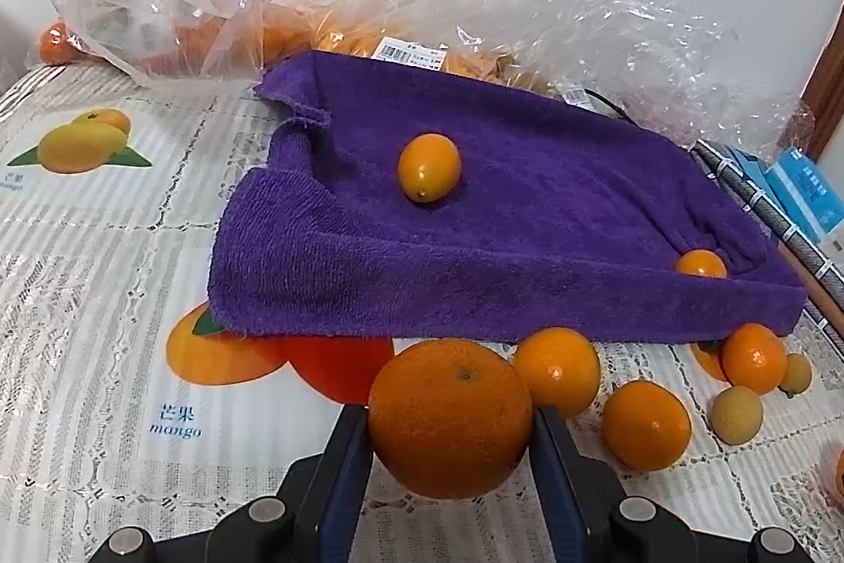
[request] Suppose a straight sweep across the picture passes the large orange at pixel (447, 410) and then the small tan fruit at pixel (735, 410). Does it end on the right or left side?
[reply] right
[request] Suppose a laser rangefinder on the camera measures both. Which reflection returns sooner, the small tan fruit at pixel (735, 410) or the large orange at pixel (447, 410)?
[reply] the large orange
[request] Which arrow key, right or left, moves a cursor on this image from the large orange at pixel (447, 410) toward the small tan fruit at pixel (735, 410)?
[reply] right
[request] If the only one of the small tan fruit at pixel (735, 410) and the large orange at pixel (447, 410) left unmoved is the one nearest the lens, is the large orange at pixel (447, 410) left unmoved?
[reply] yes
